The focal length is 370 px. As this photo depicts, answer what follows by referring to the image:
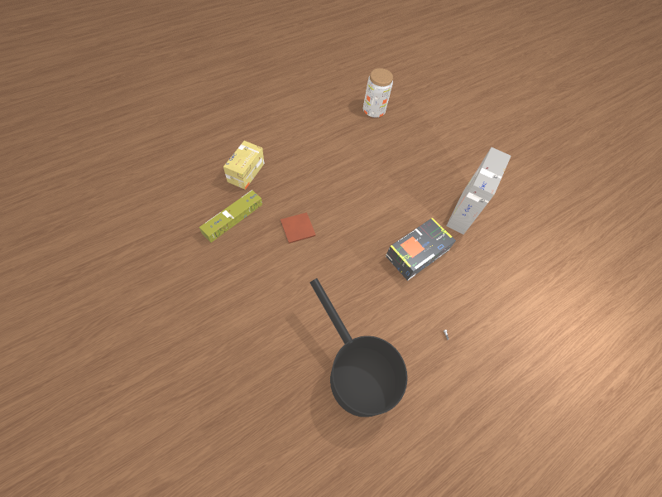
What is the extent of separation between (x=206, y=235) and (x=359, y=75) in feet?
2.968

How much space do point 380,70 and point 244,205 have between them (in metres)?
0.660

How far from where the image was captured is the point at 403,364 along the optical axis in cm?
83.8

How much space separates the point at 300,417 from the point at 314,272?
374 millimetres

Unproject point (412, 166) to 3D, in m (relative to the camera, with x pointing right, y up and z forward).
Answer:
(0.278, 0.281, 1.249)

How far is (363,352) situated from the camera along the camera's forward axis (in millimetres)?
931

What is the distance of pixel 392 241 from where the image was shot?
3.607 ft

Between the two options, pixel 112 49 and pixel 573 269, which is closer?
pixel 573 269

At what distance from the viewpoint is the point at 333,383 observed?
81.5 centimetres

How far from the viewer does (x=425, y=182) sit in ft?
3.998

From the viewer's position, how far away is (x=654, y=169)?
1.330 metres

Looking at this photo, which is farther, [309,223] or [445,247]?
[309,223]

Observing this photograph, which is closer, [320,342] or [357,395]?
[357,395]

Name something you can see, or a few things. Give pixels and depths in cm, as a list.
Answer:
- tile (298, 228): 108.8 cm
- box (419, 248): 102.0 cm
- pot (364, 369): 91.1 cm
- jar (377, 92): 124.8 cm

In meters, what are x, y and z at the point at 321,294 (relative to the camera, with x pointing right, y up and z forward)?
(-0.023, -0.110, 0.875)

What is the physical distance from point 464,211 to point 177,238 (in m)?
0.828

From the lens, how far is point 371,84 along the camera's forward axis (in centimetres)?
123.9

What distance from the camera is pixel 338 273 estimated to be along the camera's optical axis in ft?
3.395
